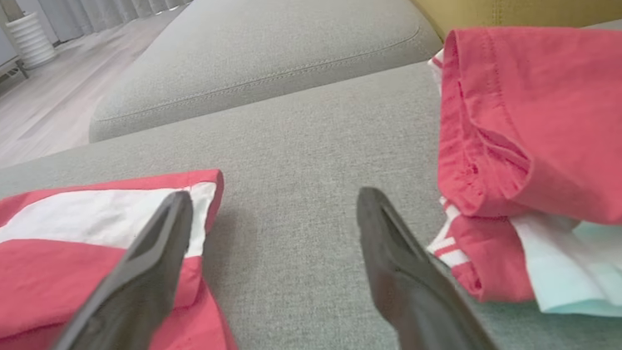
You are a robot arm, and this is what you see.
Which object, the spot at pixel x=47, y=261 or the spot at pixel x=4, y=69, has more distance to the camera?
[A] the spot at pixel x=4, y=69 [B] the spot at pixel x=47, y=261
A
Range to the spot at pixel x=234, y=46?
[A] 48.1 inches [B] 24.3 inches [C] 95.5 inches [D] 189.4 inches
B
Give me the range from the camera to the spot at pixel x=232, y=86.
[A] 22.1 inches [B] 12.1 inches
A
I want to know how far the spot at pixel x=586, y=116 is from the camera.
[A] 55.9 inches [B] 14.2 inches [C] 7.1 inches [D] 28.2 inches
C
